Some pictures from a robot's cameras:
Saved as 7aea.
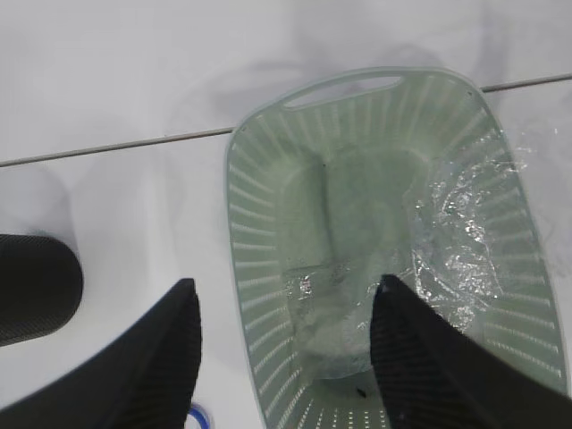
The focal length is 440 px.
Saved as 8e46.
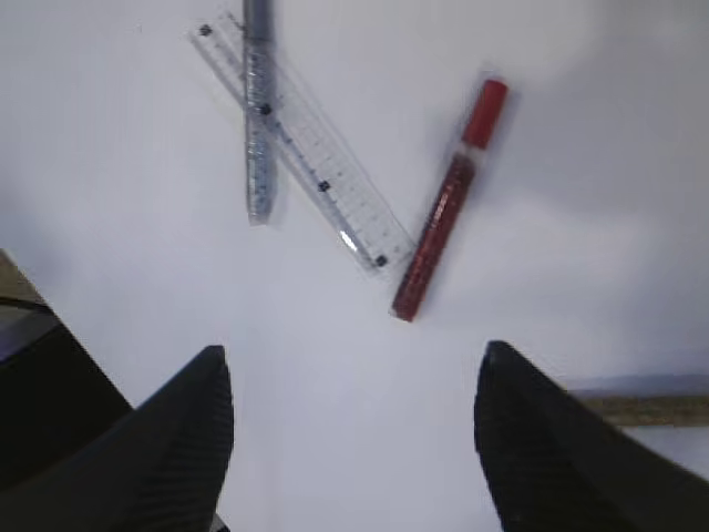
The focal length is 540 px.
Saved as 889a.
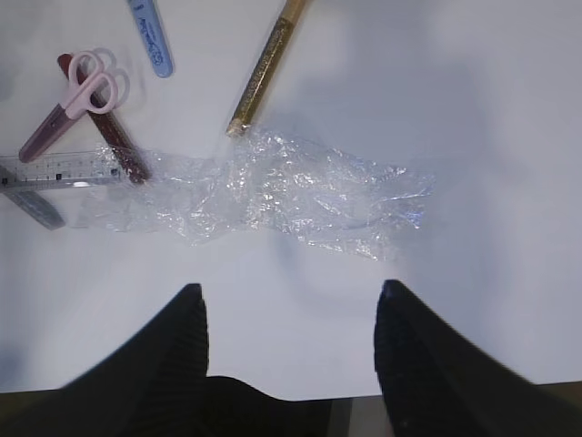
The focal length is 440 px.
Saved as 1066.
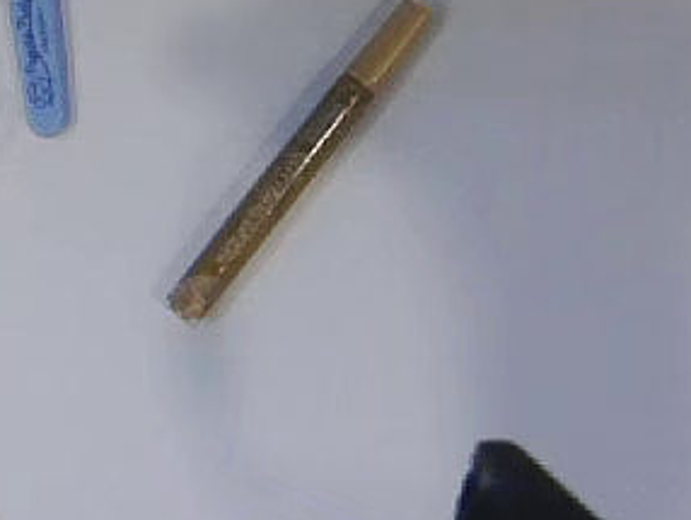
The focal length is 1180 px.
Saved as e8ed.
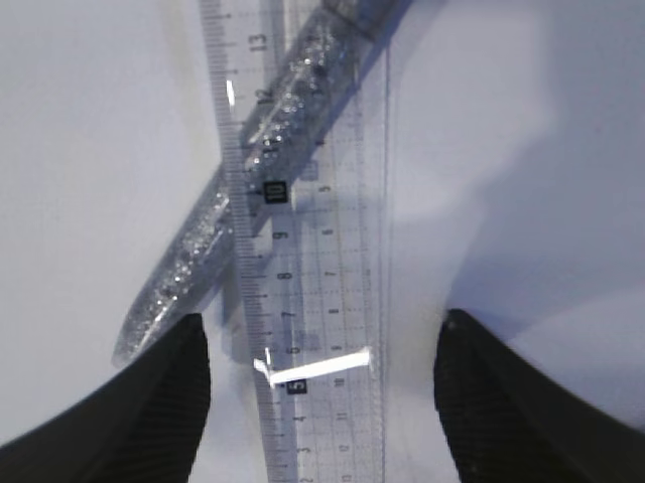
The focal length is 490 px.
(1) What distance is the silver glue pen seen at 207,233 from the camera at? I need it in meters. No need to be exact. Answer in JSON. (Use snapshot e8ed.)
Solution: {"answer_m": 0.12}
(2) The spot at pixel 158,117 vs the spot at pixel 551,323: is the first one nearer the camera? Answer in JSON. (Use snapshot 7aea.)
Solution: {"answer": false}
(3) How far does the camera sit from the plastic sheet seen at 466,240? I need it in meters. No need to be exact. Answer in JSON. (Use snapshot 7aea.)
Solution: {"answer_m": 0.29}
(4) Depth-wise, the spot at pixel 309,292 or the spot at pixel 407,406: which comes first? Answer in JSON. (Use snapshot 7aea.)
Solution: {"answer": "spot at pixel 407,406"}
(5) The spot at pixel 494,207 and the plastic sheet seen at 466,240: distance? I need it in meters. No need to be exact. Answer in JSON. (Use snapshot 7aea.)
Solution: {"answer_m": 0.04}
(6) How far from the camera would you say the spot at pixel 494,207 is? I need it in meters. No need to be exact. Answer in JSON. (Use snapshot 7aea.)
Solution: {"answer_m": 0.26}
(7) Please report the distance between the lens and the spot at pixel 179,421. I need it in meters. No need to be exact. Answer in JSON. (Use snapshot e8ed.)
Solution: {"answer_m": 0.10}
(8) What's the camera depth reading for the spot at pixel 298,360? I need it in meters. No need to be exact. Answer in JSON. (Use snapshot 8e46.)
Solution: {"answer_m": 0.32}
